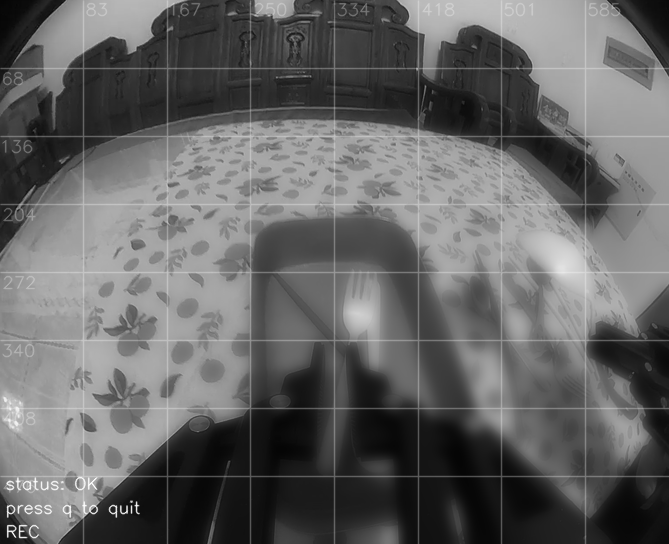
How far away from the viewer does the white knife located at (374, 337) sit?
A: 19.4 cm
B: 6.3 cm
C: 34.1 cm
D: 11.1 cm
A
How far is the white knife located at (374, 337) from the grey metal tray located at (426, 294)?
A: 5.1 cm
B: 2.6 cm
A
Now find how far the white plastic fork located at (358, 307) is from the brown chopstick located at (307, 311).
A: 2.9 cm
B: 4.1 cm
B
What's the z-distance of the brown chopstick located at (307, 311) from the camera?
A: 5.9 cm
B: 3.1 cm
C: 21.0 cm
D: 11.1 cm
C
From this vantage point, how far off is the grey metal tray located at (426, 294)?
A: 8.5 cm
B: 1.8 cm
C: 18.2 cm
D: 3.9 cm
C
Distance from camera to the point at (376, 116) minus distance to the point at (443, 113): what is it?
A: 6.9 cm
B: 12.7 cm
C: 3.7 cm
B
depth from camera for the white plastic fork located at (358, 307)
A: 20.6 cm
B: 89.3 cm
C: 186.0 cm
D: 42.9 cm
A
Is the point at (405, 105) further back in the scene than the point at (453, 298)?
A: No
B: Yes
B
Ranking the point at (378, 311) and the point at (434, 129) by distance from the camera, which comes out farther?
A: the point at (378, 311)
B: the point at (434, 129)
B
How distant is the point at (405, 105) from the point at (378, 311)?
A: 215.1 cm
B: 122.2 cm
B
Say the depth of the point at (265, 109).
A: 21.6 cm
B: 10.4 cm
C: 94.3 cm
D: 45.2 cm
C
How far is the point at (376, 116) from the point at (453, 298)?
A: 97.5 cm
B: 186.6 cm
A
